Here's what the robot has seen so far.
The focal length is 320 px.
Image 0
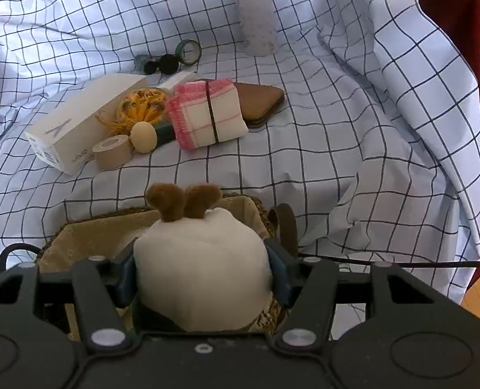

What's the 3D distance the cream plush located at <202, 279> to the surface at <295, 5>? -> Roughly 23 inches.
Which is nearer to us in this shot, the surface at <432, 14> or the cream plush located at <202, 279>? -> The cream plush located at <202, 279> sits closer.
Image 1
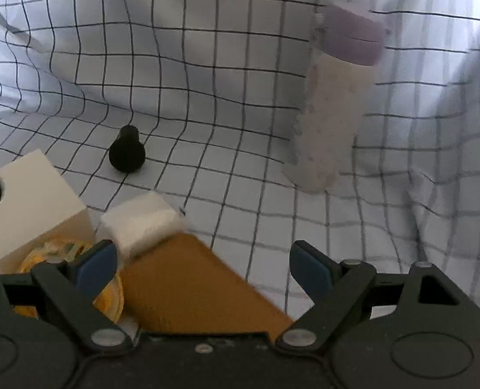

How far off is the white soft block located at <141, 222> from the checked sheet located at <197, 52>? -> About 8 inches.
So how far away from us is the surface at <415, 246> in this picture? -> I'd estimate 11 inches.
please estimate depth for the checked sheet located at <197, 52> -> Estimated at 13 inches.
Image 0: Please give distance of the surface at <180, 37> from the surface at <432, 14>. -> Close to 19 inches.
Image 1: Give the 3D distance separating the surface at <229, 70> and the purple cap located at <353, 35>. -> Roughly 6 inches in a straight line.
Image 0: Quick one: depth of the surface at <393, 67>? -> I'd say 12 inches.
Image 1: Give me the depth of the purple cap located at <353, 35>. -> Maybe 9 inches.
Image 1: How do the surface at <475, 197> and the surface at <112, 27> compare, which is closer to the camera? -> the surface at <475, 197>
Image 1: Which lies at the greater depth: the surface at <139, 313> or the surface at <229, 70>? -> That would be the surface at <229, 70>.
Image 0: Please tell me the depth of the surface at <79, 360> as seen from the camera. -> Around 2 inches.
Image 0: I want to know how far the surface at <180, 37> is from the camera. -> The surface at <180, 37> sits about 23 inches away.
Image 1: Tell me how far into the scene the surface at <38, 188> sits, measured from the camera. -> It's 9 inches away.
